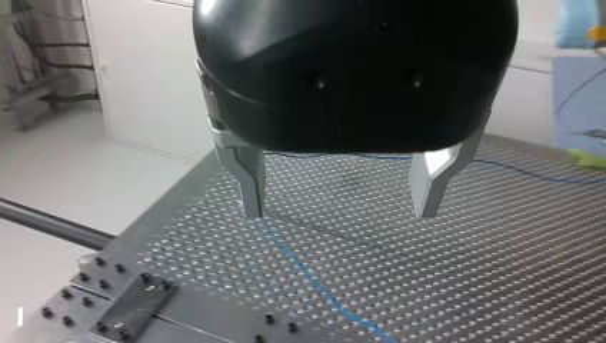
**Say the depth of the worktop at [500, 272].**
0.64 m.

**What's the distance between the spot at [13, 59] and the worktop at [500, 272]?**
2.23 m.

**Which is closer: the spot at [348, 305], the spot at [568, 212]?**
The spot at [348, 305].

**The spot at [92, 133] to the spot at [132, 176], how far?**
0.43 m.

**Distance of the spot at [568, 212] relative to the spot at [86, 116]?**
2.21 m.

**what is distance of the spot at [92, 133] to the camera**
2.12 m.

